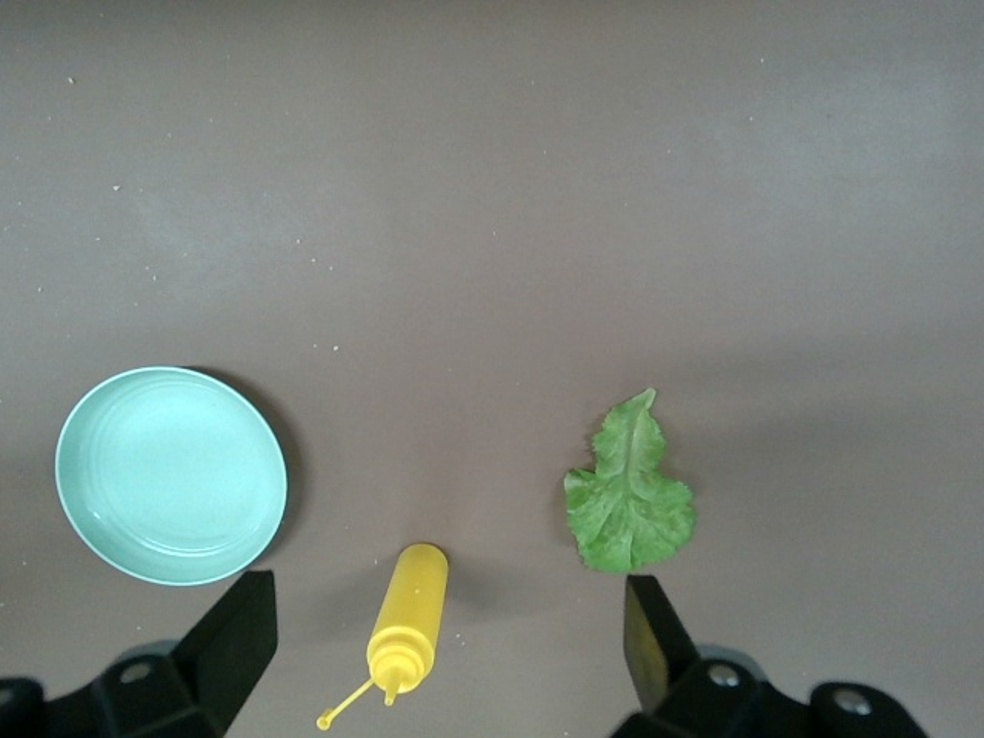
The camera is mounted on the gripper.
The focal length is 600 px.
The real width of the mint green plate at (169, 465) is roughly 20 centimetres.
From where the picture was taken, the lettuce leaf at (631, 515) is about 53 centimetres away.
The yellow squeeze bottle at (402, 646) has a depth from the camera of 41 centimetres.
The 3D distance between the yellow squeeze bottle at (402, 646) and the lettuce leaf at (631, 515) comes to 23 centimetres.
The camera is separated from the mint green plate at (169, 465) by 53 centimetres.
